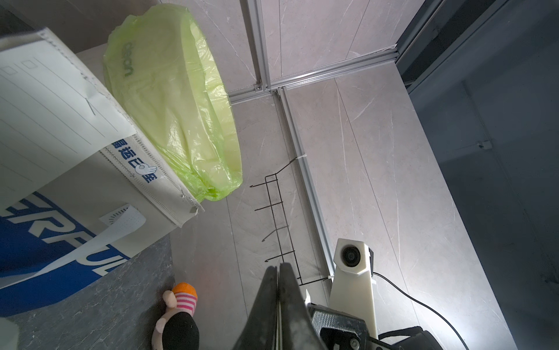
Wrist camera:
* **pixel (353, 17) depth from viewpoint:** 58.2 centimetres
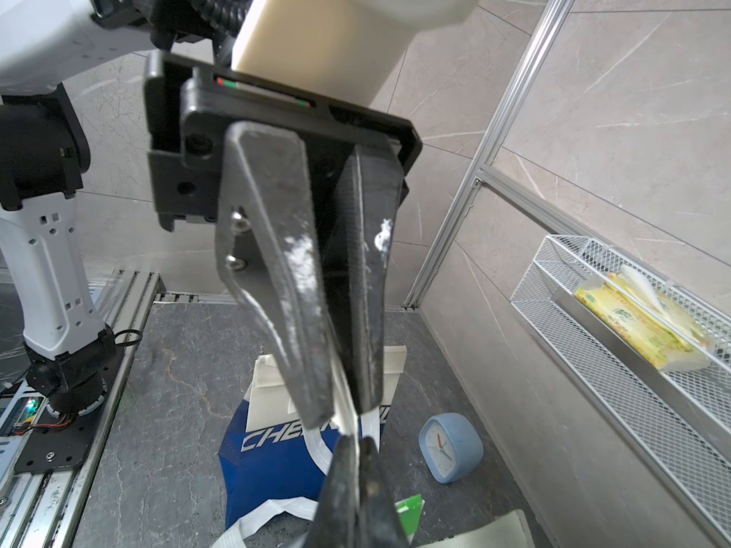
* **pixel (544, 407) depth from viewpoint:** 60.5 centimetres
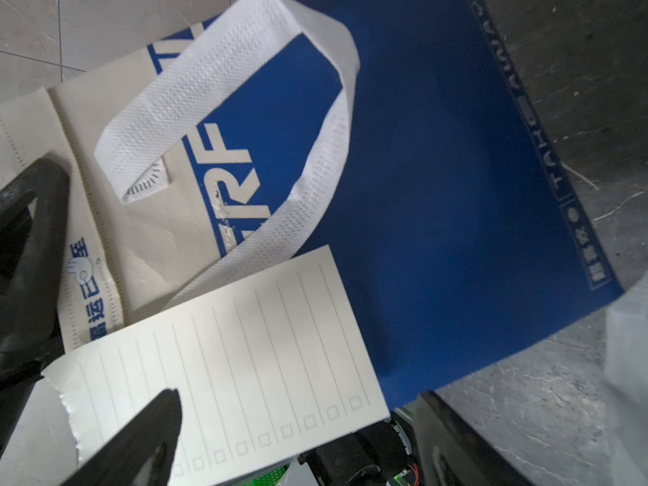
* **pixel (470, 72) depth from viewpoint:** 15.4 centimetres
